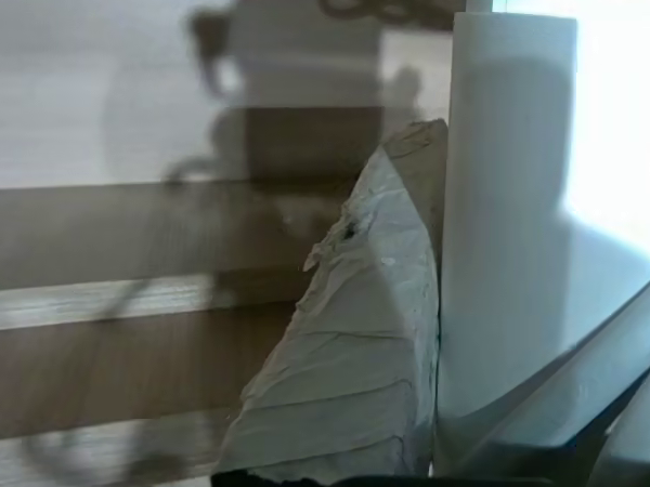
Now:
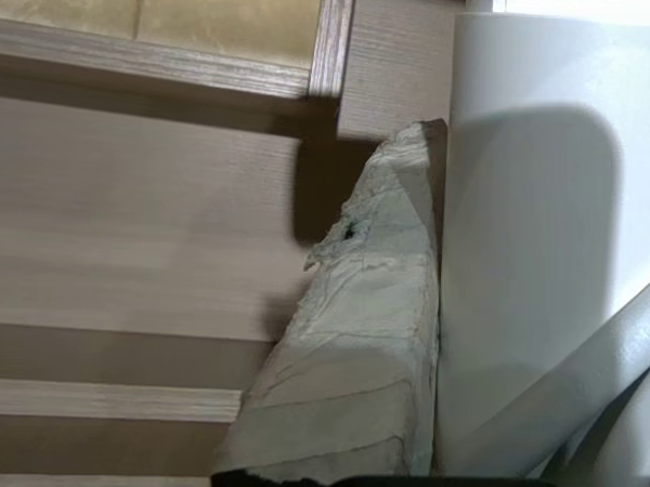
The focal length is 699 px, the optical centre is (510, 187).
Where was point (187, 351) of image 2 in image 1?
[7, 219]
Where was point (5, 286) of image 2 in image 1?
out of view
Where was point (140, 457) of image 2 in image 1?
out of view
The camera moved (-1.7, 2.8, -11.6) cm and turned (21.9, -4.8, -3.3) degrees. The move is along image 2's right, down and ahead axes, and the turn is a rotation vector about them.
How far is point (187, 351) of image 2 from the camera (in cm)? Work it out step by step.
In image 1: (7, 219)
Lens distortion: small
Corrected for the turn = (7, 219) rotated by (-21.9, 4.8, 3.3) degrees = (45, 466)
Shift in x = 45 - 187 = -142 px
Pixels from centre = 45 - 510 = -465 px
Depth = (focal length * move right - pixels from centre * move ahead) / shift = (699 * (-1.7) - (-465) * (-11.6)) / (-142) = (-1188.3 - 5394) / (-142) = -6582.3 / (-142) = 46.4 cm
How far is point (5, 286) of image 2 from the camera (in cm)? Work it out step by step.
In image 1: out of view, so can't triangulate
Depth: about 45.1 cm
